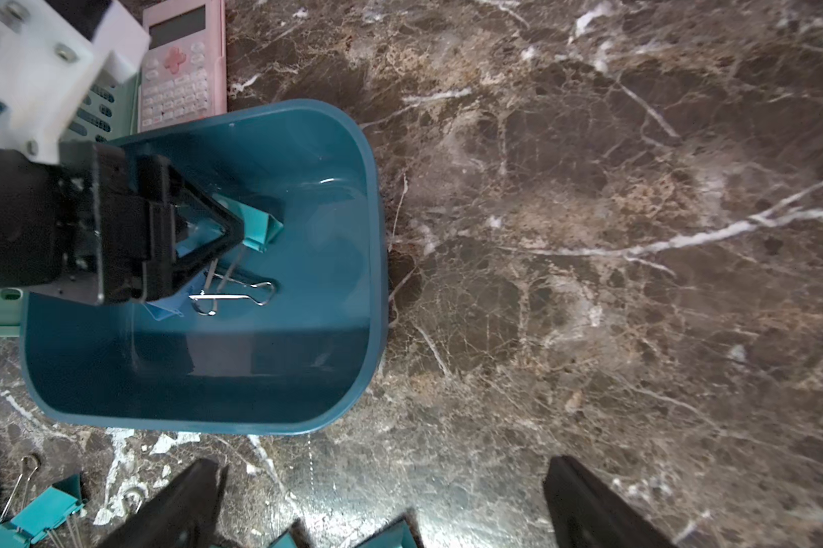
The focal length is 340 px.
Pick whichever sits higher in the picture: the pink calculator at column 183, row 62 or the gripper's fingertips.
the pink calculator at column 183, row 62
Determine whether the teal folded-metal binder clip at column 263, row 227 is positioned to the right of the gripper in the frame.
no
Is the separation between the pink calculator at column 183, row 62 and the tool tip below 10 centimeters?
no
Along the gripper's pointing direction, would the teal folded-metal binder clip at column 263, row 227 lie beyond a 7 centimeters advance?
yes
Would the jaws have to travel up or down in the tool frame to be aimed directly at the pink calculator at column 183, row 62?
up
